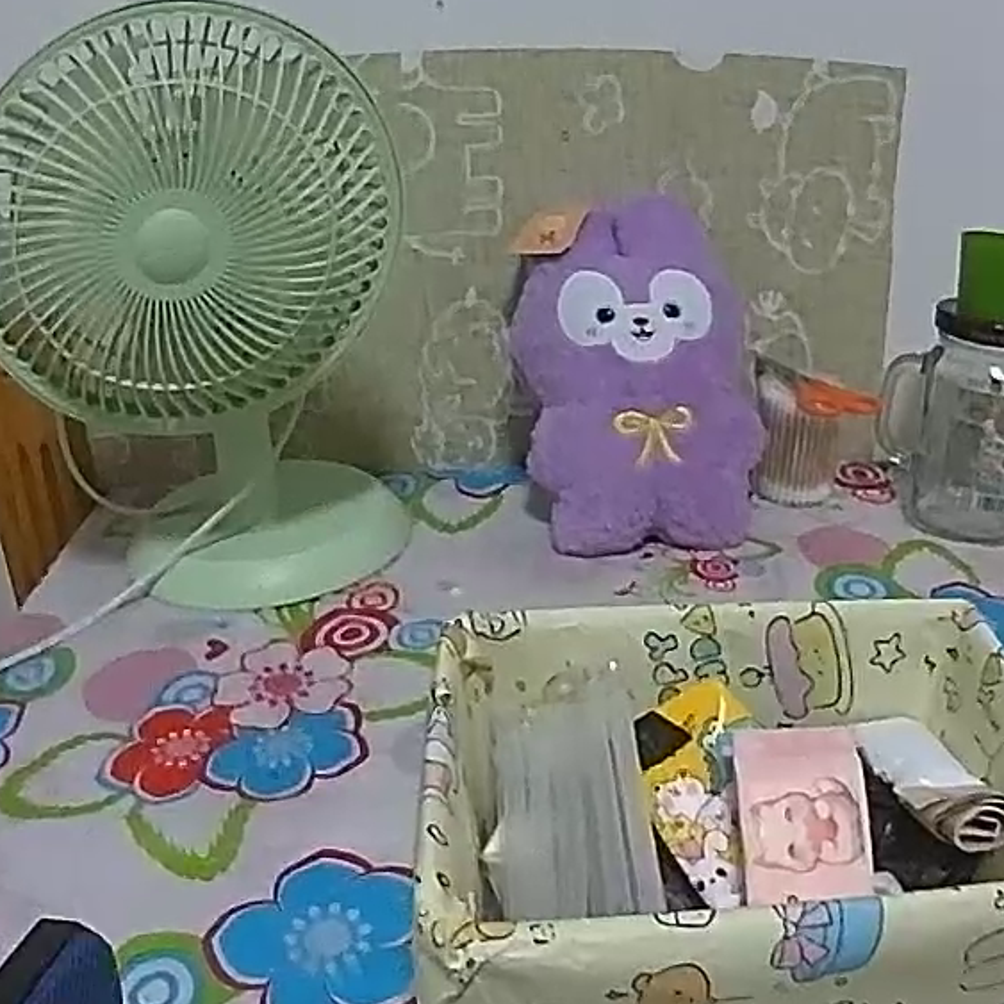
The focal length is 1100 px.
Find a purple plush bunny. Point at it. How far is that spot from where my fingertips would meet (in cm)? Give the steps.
Where the fingertips would meet: at (565, 903), depth ~ 13.1 cm
Purple plush bunny: at (628, 323), depth ~ 61.4 cm
Ahead = object depth - fingertip depth = 61.4 - 13.1 = 48.3 cm
Right of the fingertips ~ 3.5 cm
Down from the fingertips ~ -20.3 cm
Distance = sqrt(ahead**2 + right**2 + down**2) = sqrt(48.3**2 + 3.5**2 + (-20.3)**2) = 52.5 cm
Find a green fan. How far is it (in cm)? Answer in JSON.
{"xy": [173, 204], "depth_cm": 43.2}
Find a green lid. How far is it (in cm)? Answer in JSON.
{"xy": [995, 259], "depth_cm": 57.4}
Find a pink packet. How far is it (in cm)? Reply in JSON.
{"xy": [798, 783], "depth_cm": 32.0}
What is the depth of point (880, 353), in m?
0.73
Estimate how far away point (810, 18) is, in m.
0.61
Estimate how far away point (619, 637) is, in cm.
38.2
